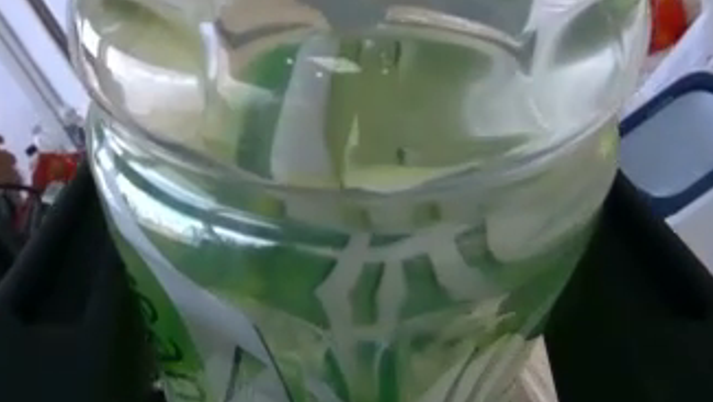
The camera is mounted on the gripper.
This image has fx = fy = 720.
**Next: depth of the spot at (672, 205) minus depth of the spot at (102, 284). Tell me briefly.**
28.6 cm more distance.

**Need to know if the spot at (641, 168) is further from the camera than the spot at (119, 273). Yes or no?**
yes

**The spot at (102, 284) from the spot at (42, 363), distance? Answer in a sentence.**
That's roughly 1.2 cm.

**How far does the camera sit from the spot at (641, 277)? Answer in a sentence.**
I'd estimate 9.2 cm.

